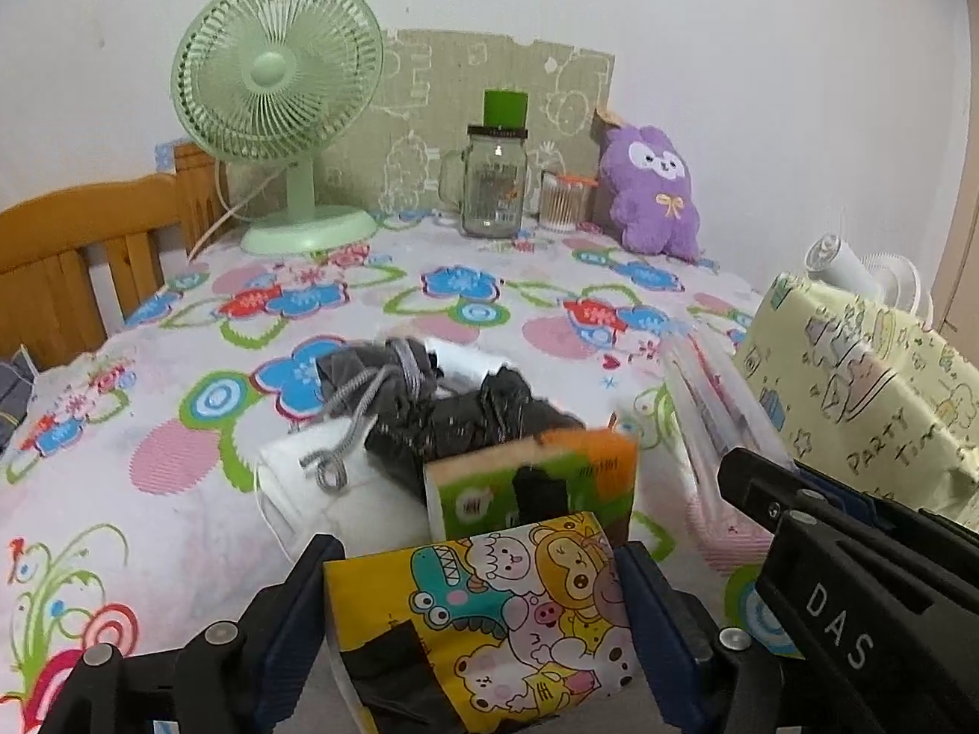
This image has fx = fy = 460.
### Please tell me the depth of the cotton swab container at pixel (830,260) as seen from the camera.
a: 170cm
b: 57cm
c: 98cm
b

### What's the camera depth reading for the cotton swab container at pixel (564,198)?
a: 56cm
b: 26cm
a

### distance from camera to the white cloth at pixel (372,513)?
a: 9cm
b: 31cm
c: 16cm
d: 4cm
c

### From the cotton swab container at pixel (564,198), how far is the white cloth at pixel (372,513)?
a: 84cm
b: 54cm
b

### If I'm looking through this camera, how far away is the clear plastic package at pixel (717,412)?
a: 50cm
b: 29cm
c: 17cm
c

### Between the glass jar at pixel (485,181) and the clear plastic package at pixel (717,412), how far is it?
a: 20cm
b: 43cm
b

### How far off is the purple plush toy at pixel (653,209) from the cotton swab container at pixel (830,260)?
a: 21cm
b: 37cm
b

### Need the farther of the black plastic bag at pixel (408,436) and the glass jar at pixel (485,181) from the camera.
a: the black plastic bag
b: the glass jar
b

